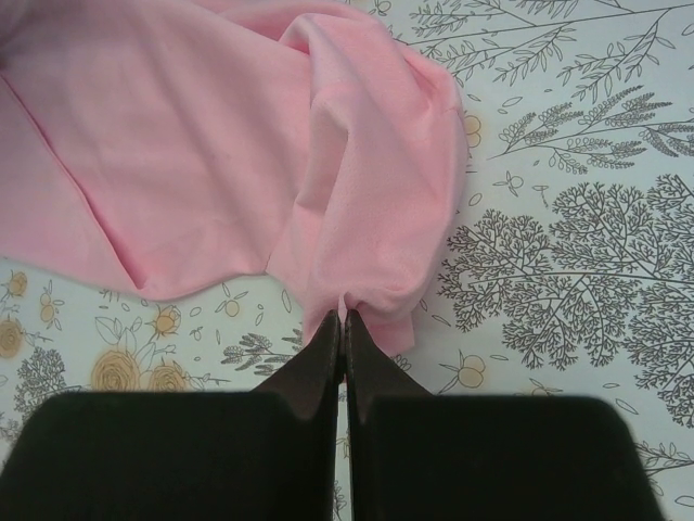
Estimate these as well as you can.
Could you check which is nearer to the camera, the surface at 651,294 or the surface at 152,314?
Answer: the surface at 651,294
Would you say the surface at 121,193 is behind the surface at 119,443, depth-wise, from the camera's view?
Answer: yes
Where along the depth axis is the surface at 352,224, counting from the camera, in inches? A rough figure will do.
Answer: 7 in
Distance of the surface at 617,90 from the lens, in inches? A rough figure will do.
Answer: 7 in
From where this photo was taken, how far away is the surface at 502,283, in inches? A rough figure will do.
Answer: 8 in
